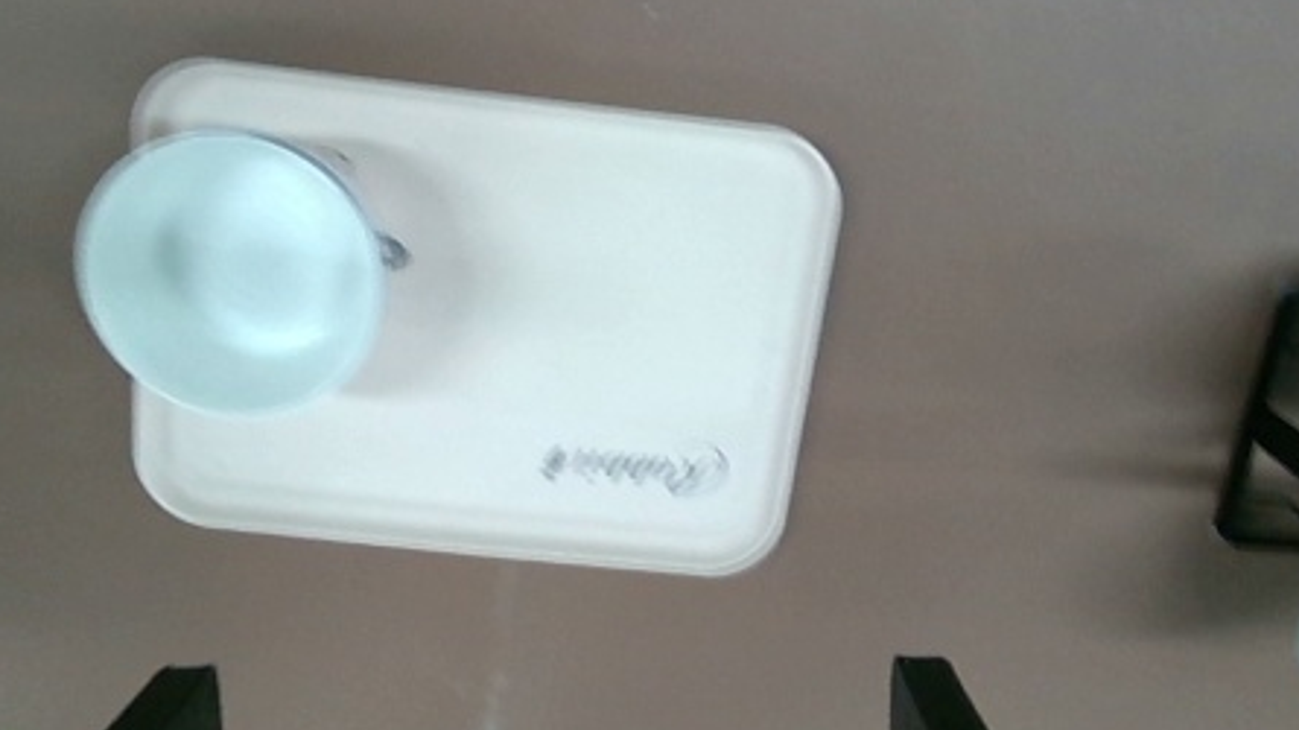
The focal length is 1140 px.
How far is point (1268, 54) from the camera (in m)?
0.501
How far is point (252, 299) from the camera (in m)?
0.497
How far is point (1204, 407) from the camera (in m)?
0.548
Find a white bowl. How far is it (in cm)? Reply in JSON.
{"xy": [226, 255], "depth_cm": 49.1}
